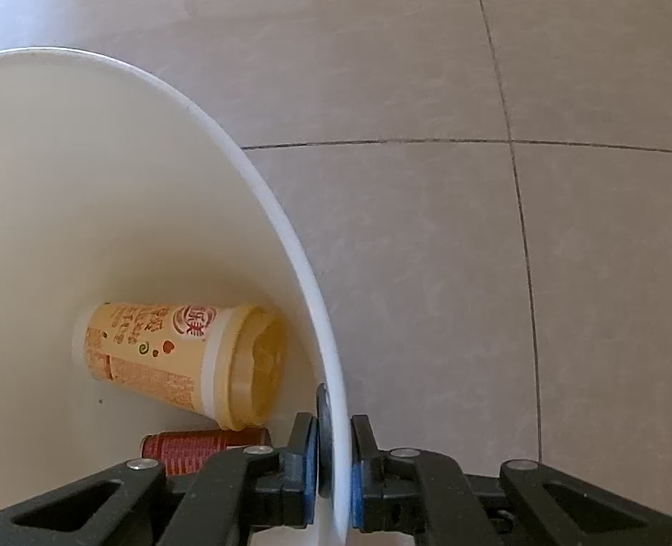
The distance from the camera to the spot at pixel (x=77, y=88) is 141 mm.
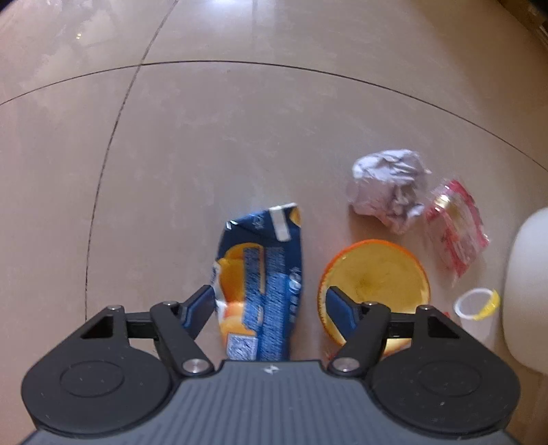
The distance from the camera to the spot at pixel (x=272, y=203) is 200 mm.
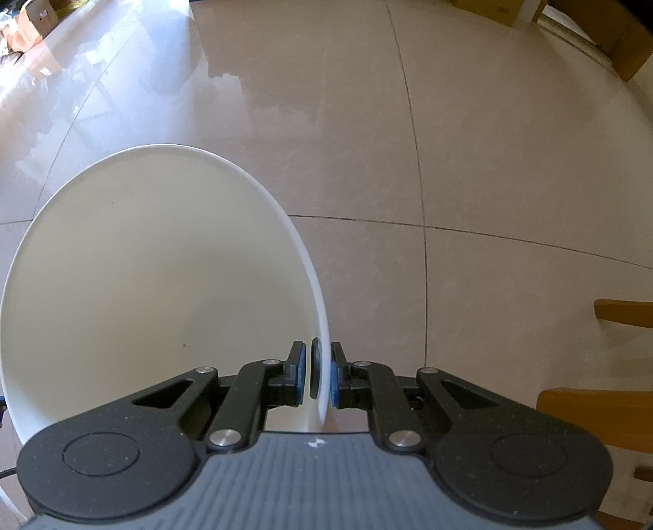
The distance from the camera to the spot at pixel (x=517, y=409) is 60 mm.
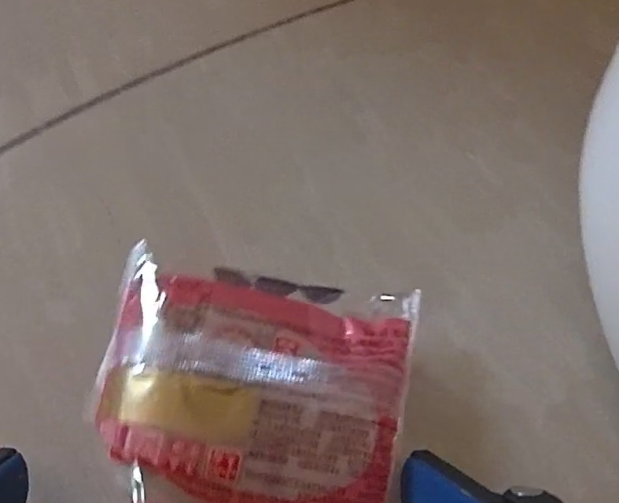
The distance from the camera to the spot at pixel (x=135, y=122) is 207 mm.
